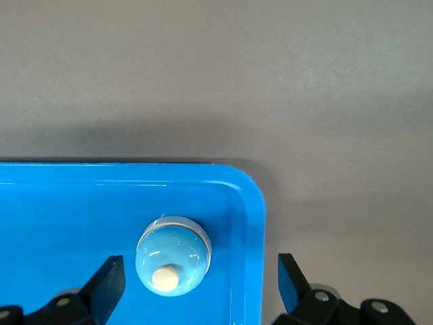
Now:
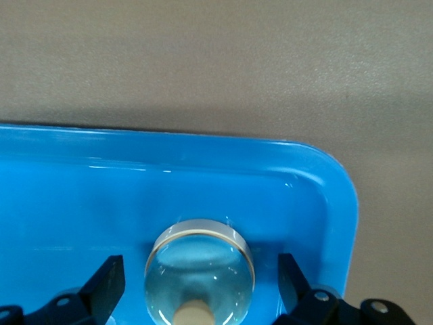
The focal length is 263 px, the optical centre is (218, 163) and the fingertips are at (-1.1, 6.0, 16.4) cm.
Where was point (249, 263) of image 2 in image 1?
[206, 243]
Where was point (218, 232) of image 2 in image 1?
[184, 224]
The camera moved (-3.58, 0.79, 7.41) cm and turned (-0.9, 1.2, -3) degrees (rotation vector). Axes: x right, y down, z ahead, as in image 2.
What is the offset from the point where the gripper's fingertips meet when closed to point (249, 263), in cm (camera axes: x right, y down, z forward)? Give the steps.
Match in image 1: (206, 243)
Lens distortion: small
Without the rotation = (206, 243) rotated by (0.9, -1.2, 3) degrees = (196, 238)
Disparity in x = 196 − 249 = -53 px
Pixels from centre = 196 − 218 = -22 px
Depth = (focal length × move right − pixels from centre × move ahead) ÷ disparity = (263 × (-3.58) − (-22) × 7.41) ÷ (-53) = (-941.54 − (-163.02)) ÷ (-53) = -778.52 ÷ (-53) = 14.7 cm
Right of the camera = (x − centre x) × depth ÷ focal length = (249 − 218) × 14.7 ÷ 263 = 1.7 cm
Down from the camera = (y − centre y) × depth ÷ focal length = (263 − 163) × 14.7 ÷ 263 = 5.6 cm
From the fingertips = (right, down, depth) − fingertips = (1.7, 5.6, 14.7) − (-1.1, 6.0, 16.4) = (2.8, -0.4, -1.7) cm
Would the fingertips close on that exact spot? maybe
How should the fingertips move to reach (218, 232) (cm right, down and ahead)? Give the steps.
Match in image 1: (184, 224)
Lens distortion: small
Without the rotation = (184, 224) rotated by (0.9, -1.2, 3) degrees = (175, 218)
Disparity in x = 175 − 218 = -43 px
Pixels from centre = 175 − 218 = -43 px
Depth = (focal length × move right − pixels from centre × move ahead) ÷ disparity = (263 × (-3.58) − (-43) × 7.41) ÷ (-43) = (-941.54 − (-318.63)) ÷ (-43) = -622.91 ÷ (-43) = 14.5 cm
Right of the camera = (x − centre x) × depth ÷ focal length = (218 − 218) × 14.5 ÷ 263 = 0.0 cm
Down from the camera = (y − centre y) × depth ÷ focal length = (232 − 163) × 14.5 ÷ 263 = 3.8 cm
From the fingertips = (right, down, depth) − fingertips = (0.0, 3.8, 14.5) − (-1.1, 6.0, 16.4) = (1.1, -2.2, -1.9) cm
Would the fingertips close on that exact spot? no
